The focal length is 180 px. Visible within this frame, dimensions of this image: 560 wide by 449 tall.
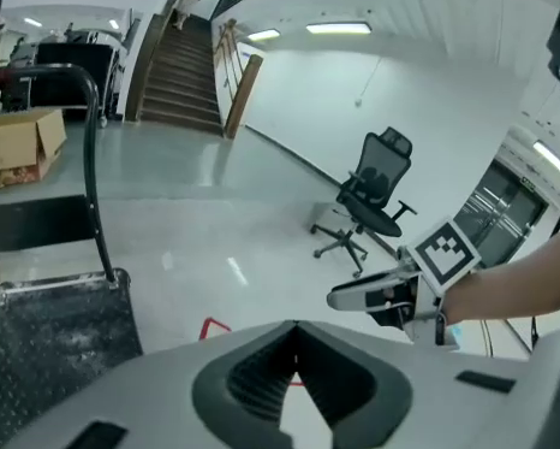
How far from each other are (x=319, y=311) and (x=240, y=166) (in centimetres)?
148.3

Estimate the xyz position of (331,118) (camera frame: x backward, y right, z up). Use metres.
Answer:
(-2.673, 0.805, 1.742)

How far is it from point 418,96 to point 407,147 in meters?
1.156

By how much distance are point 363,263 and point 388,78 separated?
253.6 centimetres

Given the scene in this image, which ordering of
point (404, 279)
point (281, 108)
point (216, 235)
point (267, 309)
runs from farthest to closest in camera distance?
1. point (281, 108)
2. point (216, 235)
3. point (267, 309)
4. point (404, 279)

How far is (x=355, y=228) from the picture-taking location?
1.483 metres

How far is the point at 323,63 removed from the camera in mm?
2634

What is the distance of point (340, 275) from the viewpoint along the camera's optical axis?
4.497 feet

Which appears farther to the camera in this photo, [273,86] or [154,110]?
[273,86]

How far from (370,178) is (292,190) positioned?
0.738 metres

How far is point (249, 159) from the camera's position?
2.097m

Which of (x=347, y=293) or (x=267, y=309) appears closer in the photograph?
(x=347, y=293)

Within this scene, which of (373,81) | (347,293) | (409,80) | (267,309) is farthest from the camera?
(373,81)

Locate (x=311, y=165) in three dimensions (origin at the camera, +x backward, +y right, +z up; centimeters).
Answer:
(-303.1, 53.8, 102.3)

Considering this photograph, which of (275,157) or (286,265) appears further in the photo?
(275,157)

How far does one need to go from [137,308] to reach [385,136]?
2020 mm

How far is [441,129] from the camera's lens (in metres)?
1.529

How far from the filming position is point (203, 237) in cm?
112.7

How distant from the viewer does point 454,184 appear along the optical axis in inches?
59.06

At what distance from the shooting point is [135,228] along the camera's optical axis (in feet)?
2.771

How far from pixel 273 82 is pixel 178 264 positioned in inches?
175.15

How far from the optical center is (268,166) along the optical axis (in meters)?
2.155

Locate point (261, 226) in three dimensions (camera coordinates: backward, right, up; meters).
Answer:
(-1.430, -0.147, -0.019)
